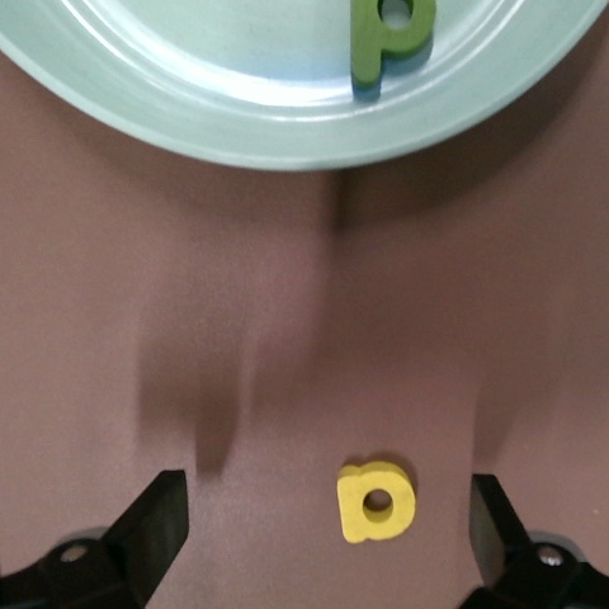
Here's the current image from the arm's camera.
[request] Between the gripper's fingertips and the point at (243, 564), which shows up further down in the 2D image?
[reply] the point at (243, 564)
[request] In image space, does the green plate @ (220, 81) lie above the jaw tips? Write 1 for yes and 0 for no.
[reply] 1
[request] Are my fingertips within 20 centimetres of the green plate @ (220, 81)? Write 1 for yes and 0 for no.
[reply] 1
